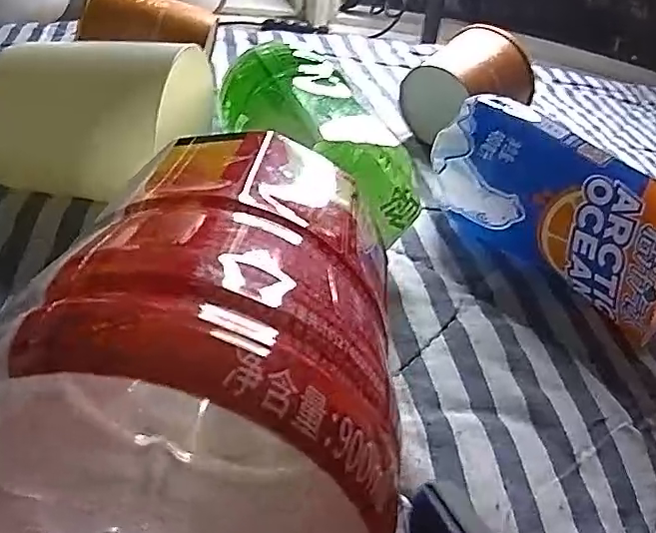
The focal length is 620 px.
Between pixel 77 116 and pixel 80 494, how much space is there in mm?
182

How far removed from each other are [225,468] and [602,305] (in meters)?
0.21

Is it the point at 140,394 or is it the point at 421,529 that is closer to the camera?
the point at 140,394

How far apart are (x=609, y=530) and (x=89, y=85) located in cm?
24.6

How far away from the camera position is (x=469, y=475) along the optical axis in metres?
0.17

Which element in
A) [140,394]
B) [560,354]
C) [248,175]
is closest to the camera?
[140,394]

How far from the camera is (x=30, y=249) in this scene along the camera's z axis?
0.745ft

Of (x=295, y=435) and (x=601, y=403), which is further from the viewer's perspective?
(x=601, y=403)

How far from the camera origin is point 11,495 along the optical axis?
89 millimetres

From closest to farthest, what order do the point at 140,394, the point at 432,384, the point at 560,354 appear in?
the point at 140,394
the point at 432,384
the point at 560,354

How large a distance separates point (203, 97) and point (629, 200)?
19.0cm

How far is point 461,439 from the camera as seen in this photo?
0.18 m

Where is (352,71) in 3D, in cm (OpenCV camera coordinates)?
(2.5, -15.8, 48.9)

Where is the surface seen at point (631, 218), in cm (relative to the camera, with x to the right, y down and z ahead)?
(12.3, -2.1, 22.6)

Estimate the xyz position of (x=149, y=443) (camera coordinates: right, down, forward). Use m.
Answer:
(-0.025, 0.025, 0.081)

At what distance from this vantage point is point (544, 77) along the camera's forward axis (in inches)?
23.15

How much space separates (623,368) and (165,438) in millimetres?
210

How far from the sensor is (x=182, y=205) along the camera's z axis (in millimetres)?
112

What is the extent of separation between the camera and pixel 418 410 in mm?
192

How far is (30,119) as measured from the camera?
0.23 metres

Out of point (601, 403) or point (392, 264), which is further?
point (392, 264)

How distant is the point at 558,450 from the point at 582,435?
0.048 ft

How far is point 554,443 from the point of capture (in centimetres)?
19.1
